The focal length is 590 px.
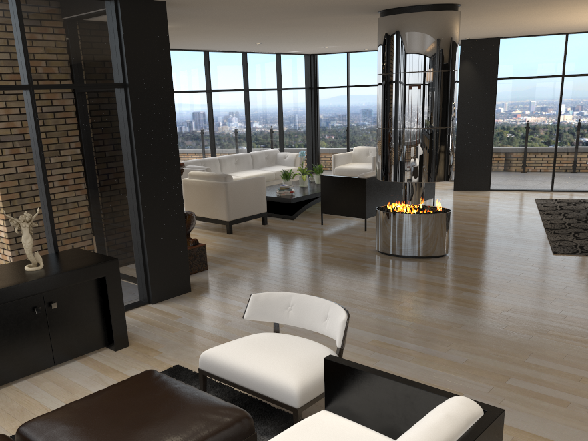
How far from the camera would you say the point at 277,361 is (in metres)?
3.26

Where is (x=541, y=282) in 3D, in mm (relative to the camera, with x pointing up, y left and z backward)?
(-626, -2482, -5941)

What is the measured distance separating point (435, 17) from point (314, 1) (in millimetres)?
1409

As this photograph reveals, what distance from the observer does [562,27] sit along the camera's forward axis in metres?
9.51

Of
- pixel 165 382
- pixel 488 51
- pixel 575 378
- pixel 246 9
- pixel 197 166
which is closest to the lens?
pixel 165 382

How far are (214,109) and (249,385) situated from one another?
8756 millimetres

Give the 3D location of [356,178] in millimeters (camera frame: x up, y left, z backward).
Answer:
(583, -880, -8411)

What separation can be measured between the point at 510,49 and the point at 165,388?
10.0 meters

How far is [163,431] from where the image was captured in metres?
2.54

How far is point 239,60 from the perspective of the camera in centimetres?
1172

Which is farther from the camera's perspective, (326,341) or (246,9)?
(246,9)

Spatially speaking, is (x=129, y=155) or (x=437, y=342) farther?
(x=129, y=155)

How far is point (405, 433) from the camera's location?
1.93 metres

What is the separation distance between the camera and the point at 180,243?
5837 millimetres

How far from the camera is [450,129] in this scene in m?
6.68

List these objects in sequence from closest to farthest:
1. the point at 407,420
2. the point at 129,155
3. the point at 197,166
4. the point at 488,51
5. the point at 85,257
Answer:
the point at 407,420, the point at 85,257, the point at 129,155, the point at 197,166, the point at 488,51

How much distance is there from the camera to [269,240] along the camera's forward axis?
8.10 meters

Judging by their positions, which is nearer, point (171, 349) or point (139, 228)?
point (171, 349)

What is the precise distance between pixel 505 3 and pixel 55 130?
4.81 metres

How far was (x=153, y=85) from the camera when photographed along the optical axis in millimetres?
5434

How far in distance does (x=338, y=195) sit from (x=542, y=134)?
15.4 ft

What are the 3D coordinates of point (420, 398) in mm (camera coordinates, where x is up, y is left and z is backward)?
(-712, -508, -2315)

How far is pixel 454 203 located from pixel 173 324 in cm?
656
